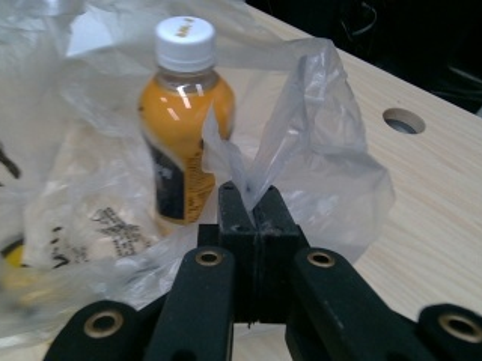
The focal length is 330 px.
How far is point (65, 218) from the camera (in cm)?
27.4
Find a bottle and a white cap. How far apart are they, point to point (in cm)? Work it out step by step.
Bottle: at (187, 87), depth ≈ 17.5 cm
White cap: at (184, 47), depth ≈ 15.8 cm
Offset across the image ≈ 1.5 cm
Depth offset = 17.5 - 15.8 = 1.7 cm
Distance = √(offset across the image² + depth offset²) = √(1.5² + 1.7²) = 2.3 cm
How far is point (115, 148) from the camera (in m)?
0.305
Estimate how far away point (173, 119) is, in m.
0.179
